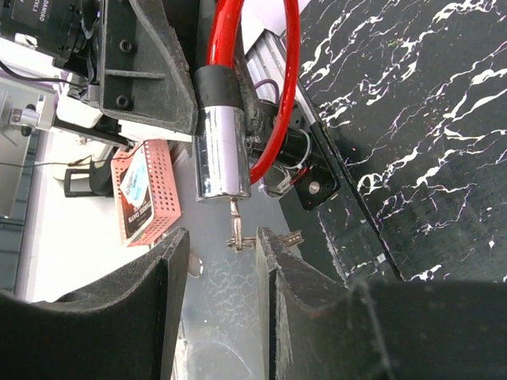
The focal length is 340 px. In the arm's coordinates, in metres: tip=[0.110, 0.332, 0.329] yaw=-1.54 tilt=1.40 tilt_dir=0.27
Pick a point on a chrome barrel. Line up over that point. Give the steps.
Chrome barrel: pixel (221, 154)
Going straight down, the gripper lands at: (489, 287)
Error right in the picture ≈ 0.013 m (measured parallel to the ground, though from here the point appears left of the landing spot)
Error up in the picture ≈ 0.031 m
Picture right, in the arm's axes = (cos(yaw), sin(yaw)) = (cos(-1.54), sin(-1.54)) = (0.031, -1.000)
Picture up, in the arm's axes = (-sin(yaw), cos(yaw)) = (1.000, 0.031)
Move = error right × picture right + error up × picture up = 0.013 × (0.031, -1.000) + 0.031 × (1.000, 0.031) = (0.031, -0.012) m
Target = tip + move = (0.110, 0.332) + (0.031, -0.012) = (0.141, 0.320) m
Length of the move = √(0.031² + (-0.012)²) = 0.033 m
Lined up before moving (within 0.02 m)? 0.033 ≥ 0.02, so no
